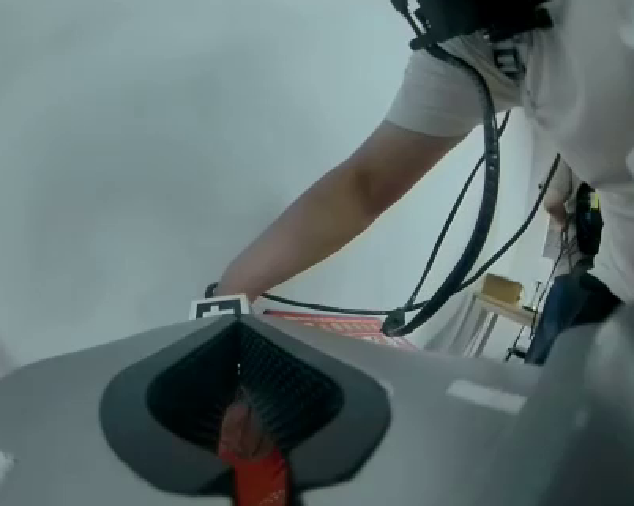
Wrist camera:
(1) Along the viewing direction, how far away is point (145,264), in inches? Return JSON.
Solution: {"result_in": 10.7}
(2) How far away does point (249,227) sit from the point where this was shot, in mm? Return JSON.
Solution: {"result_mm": 353}
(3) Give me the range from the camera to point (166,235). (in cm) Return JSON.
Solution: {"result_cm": 27.9}
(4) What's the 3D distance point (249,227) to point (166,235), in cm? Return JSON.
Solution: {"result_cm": 12.6}
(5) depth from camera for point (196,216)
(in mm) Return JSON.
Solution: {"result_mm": 297}
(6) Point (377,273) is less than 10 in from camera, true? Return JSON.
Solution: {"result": false}
